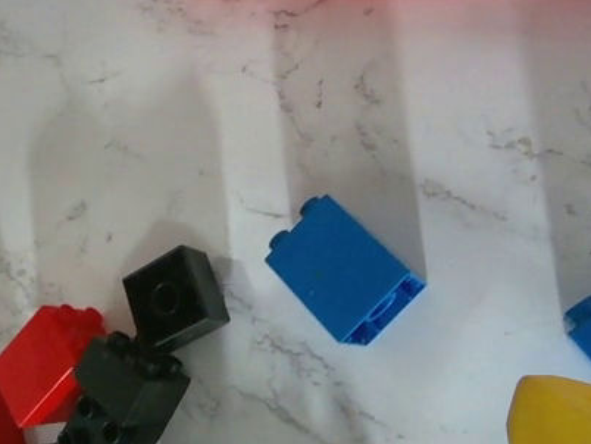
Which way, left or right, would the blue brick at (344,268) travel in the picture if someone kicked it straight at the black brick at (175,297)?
left
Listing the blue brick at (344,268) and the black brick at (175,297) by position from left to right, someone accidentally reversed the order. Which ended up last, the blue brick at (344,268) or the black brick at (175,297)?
the black brick
